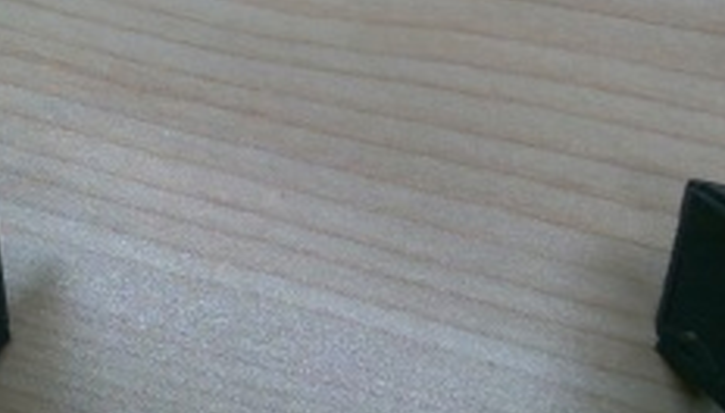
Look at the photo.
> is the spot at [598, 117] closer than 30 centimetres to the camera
Yes.
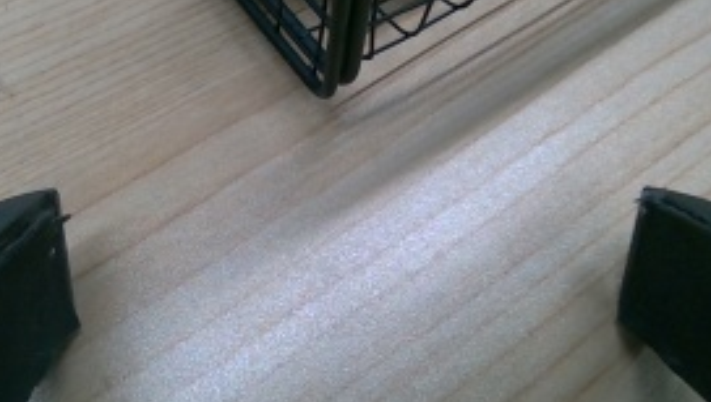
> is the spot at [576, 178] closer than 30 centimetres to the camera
Yes.
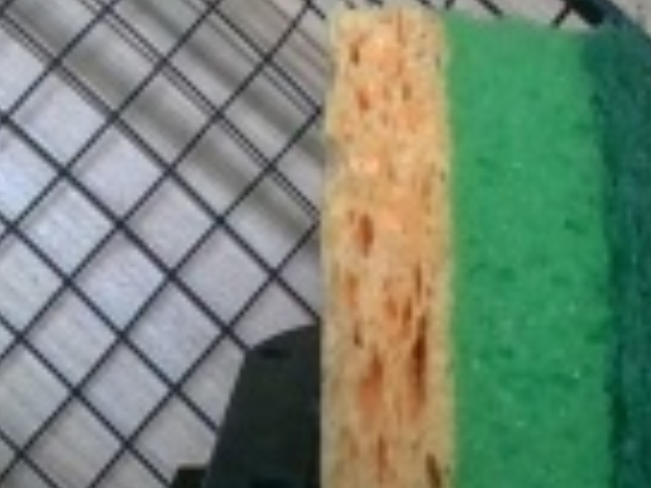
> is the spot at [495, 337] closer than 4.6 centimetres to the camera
No.
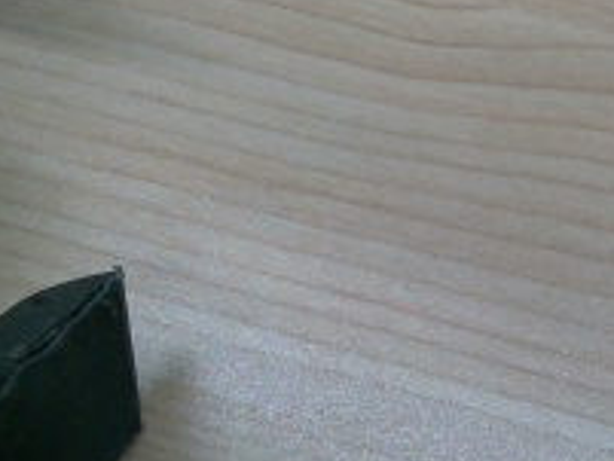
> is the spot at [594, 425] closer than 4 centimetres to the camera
No.
